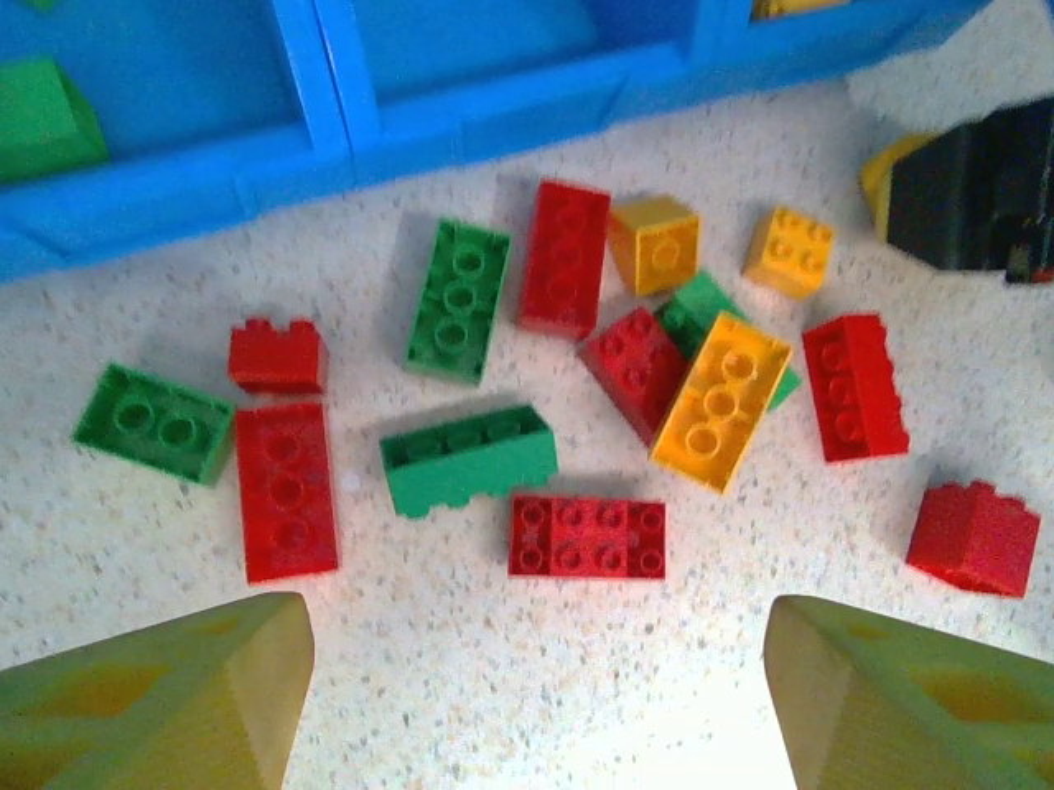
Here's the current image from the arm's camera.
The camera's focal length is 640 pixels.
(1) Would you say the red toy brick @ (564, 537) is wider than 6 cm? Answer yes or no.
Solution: no
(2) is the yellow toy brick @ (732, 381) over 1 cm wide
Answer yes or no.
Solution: yes
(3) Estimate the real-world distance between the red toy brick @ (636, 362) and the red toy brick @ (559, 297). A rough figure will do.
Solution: Roughly 4 cm in a straight line.
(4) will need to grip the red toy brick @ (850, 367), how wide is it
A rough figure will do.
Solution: Best guess: 3 cm.
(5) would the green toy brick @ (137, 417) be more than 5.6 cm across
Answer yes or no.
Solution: no
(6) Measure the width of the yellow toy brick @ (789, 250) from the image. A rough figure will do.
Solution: Probably around 3 cm.
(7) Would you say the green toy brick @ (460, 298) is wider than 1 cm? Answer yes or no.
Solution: yes
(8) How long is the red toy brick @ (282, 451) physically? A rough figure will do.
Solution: Around 6 cm, longest side.
